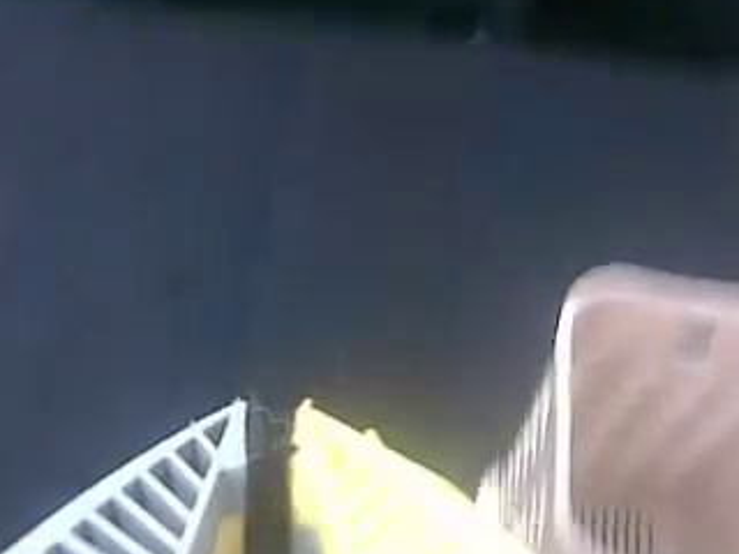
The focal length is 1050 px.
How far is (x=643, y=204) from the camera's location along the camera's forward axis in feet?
1.494

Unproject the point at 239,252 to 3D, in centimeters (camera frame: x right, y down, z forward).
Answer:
(-5.5, -1.0, 44.1)

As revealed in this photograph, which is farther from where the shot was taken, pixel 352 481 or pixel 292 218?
pixel 292 218

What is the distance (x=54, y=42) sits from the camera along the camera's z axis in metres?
0.493

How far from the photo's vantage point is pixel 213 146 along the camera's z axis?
467 mm

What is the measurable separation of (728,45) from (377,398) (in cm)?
74.1

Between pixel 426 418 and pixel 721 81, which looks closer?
pixel 426 418

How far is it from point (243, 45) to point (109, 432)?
19.7 cm

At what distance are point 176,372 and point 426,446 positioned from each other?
0.334ft

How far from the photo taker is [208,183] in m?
0.457

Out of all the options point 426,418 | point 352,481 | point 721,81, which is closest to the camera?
point 352,481

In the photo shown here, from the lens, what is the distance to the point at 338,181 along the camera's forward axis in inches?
18.06

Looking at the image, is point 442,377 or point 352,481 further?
point 442,377

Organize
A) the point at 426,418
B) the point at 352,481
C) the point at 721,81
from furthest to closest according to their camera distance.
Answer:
the point at 721,81
the point at 426,418
the point at 352,481

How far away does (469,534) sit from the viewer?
104 millimetres

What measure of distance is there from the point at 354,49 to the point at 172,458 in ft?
1.314

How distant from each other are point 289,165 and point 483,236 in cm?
9.1

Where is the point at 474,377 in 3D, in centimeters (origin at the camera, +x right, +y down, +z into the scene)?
(4.1, 4.0, 41.5)

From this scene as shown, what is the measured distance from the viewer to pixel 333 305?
1.408ft

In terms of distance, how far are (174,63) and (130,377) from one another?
0.159 m

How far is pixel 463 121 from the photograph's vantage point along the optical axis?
1.559 ft

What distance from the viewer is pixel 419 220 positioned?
45.0 cm

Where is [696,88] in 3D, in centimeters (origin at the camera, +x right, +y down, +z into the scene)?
(15.1, -8.7, 48.6)
